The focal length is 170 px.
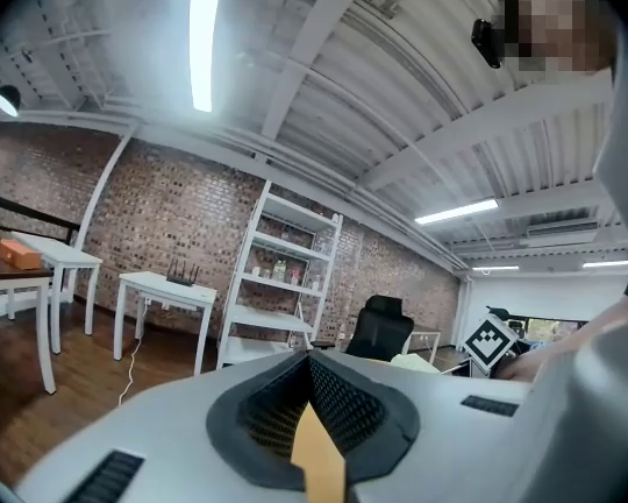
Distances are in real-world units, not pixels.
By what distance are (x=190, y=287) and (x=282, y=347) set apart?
132.3 cm

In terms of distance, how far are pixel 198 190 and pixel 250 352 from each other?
6.747 feet

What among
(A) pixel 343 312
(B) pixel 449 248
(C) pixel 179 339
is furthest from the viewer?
(B) pixel 449 248

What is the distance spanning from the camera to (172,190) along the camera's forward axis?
70.48 inches

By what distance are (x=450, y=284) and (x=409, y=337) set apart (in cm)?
342.3

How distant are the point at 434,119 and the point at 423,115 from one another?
120mm

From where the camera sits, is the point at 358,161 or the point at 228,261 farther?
the point at 358,161

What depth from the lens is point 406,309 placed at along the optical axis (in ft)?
11.264

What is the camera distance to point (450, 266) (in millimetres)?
4378

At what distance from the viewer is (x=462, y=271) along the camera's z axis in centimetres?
424.7

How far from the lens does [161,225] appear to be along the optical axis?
171.2cm

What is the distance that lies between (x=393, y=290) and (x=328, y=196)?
2.197 metres

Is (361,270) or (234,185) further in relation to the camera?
(361,270)

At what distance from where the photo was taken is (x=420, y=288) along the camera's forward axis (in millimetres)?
3699

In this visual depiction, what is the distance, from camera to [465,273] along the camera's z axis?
163.04 inches

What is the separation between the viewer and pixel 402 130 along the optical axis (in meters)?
1.667

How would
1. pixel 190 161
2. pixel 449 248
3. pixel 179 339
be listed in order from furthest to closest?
1. pixel 449 248
2. pixel 190 161
3. pixel 179 339

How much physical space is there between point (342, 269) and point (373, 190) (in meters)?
1.317

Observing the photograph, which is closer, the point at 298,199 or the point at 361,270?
the point at 298,199

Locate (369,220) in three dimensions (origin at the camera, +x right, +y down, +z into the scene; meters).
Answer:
(0.994, -0.559, 3.079)

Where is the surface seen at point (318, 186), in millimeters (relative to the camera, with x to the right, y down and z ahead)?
(66, -1017, 2683)

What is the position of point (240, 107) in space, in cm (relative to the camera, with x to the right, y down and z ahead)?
(-91.0, -181.5, 176.4)

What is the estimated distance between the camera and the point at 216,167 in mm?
2059
